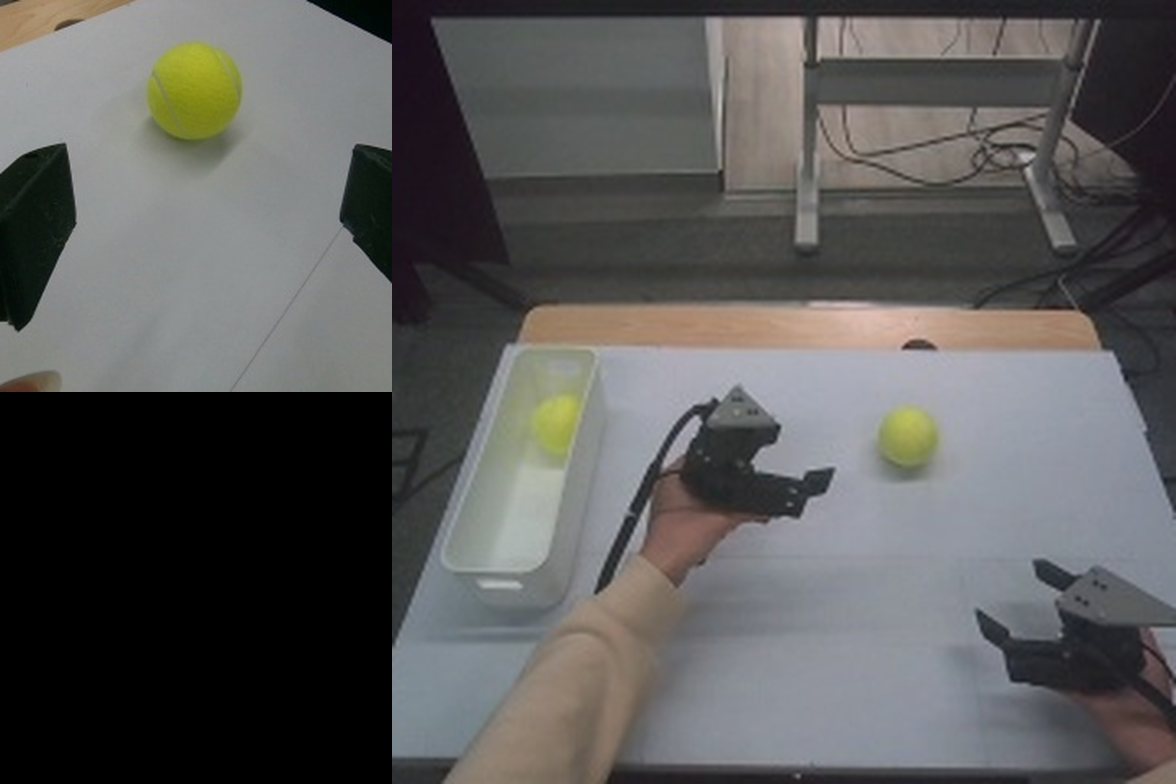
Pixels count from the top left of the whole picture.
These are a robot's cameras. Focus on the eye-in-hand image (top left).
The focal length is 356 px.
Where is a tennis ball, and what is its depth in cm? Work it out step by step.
Position in the image: (195, 90)
Edges: (194, 41), (194, 139)
Apparent span = 139 − 41 = 98 px
True span ≈ 6.3 cm
Depth = focal length × true span ÷ apparent span = 356 × 6.3 ÷ 98 = 22.9 cm
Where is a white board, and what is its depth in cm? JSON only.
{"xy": [183, 278], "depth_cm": 20.3}
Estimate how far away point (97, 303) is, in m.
0.187
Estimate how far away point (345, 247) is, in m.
0.233
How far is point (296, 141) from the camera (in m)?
0.287
